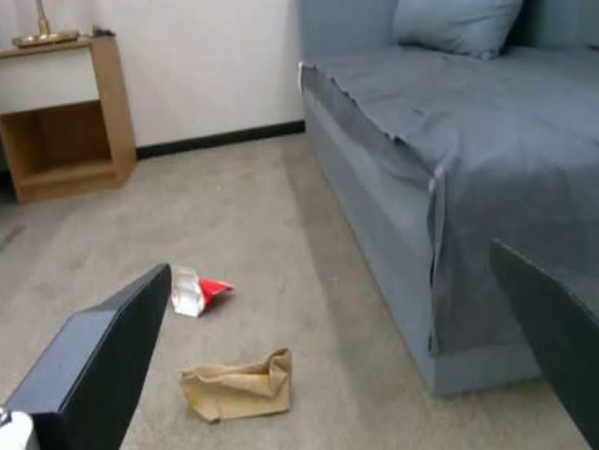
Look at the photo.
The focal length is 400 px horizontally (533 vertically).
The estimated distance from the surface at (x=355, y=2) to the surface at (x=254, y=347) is 1.32 m.
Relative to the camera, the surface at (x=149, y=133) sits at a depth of 1.91 m.
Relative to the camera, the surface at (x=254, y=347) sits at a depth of 0.79 m.
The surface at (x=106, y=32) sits 1.66 m from the camera.
